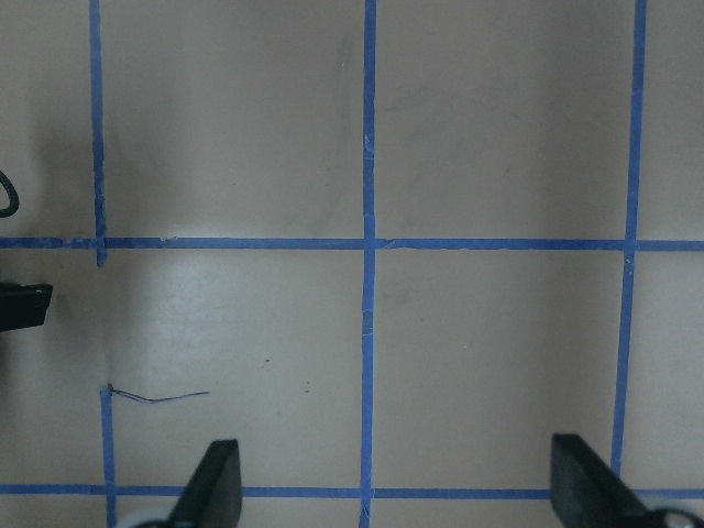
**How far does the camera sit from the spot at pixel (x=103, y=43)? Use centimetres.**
About 45.3 cm.

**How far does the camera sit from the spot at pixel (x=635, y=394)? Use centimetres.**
About 48.2 cm.

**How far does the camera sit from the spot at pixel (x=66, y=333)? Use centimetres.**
About 48.0 cm.

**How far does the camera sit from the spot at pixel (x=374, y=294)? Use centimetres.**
About 47.4 cm.

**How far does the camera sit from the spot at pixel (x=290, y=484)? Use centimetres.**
About 49.3 cm.

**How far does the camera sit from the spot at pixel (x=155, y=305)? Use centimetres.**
About 47.7 cm.

